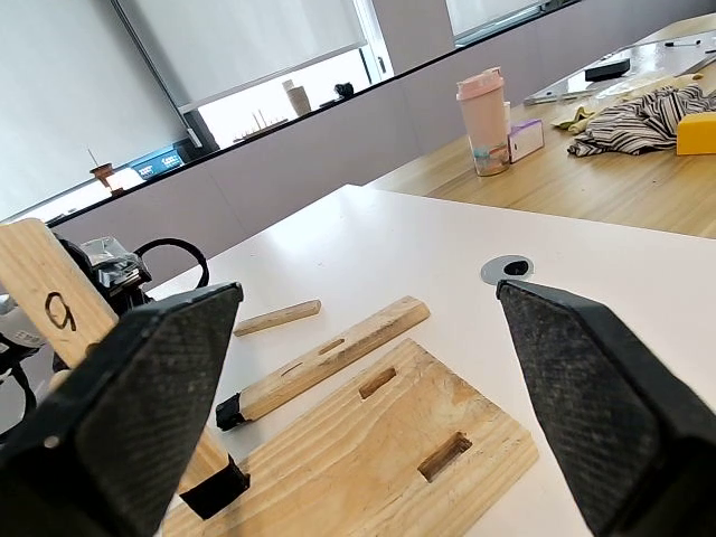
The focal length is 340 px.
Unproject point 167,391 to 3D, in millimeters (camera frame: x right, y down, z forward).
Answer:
(-40, 22, 69)

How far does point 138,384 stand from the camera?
0.062 m

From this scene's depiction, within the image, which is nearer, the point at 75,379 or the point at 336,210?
the point at 75,379

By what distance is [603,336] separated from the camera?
0.062 metres

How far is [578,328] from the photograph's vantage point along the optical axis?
0.065 m

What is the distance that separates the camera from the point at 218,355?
88mm

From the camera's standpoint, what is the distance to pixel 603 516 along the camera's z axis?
0.061 metres

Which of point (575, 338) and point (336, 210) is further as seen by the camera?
point (336, 210)

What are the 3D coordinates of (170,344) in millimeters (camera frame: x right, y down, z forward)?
(-39, 13, 69)

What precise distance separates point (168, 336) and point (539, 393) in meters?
0.084

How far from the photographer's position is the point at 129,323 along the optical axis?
0.219 ft

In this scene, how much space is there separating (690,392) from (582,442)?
2.2 cm

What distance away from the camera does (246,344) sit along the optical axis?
0.482 m

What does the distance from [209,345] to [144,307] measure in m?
0.018

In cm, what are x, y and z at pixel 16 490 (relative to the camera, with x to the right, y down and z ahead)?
(-4.7, 2.9, 4.5)

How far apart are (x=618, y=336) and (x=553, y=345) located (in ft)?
0.045

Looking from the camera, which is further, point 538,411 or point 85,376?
point 538,411

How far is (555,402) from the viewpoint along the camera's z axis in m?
0.075

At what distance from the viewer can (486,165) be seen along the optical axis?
2.218 feet

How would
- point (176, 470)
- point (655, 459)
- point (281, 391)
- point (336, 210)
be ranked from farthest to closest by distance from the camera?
1. point (336, 210)
2. point (281, 391)
3. point (176, 470)
4. point (655, 459)

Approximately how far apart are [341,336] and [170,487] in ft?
1.024

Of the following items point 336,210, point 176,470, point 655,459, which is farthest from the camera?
point 336,210

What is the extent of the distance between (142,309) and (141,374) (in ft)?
0.046
